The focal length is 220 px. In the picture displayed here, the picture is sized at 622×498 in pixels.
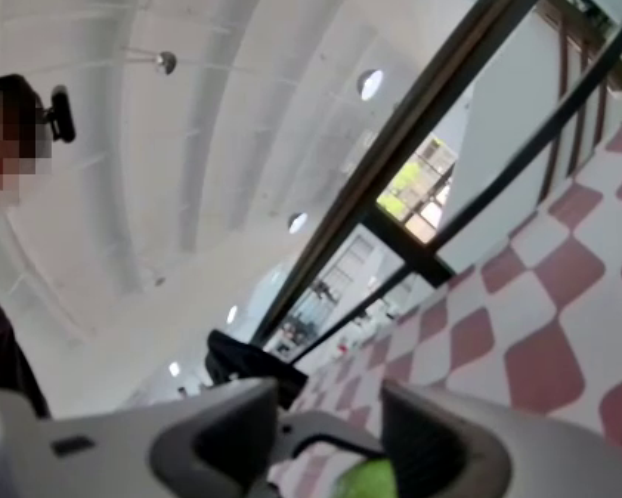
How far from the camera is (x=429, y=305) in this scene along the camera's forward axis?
0.378 metres

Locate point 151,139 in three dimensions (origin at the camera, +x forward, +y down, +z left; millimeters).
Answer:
(2446, -1453, 2060)

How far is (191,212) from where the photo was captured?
12.822 ft

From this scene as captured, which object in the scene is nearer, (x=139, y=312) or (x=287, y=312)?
(x=287, y=312)

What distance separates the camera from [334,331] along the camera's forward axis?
756mm

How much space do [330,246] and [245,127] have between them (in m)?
3.889

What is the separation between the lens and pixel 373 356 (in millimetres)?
421

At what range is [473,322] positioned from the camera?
0.771ft

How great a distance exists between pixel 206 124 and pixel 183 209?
1.504 meters

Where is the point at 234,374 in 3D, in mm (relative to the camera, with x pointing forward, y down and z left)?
(701, 445, 283)

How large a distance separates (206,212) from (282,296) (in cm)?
411.3

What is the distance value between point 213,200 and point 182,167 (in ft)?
3.528

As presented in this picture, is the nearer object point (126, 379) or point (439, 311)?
point (439, 311)

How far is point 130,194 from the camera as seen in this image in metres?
2.597

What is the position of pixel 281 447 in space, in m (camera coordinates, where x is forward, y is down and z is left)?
(0.131, 0.150, 0.025)

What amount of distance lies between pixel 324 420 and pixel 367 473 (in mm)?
62

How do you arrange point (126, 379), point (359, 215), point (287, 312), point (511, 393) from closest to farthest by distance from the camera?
1. point (511, 393)
2. point (359, 215)
3. point (287, 312)
4. point (126, 379)

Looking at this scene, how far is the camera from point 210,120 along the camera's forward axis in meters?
3.001

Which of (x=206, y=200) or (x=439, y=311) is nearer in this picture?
(x=439, y=311)

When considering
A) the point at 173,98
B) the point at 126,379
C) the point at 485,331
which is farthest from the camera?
the point at 126,379

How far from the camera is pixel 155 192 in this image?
299.2cm

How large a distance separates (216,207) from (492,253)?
15.614ft

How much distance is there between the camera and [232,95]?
2.966 m
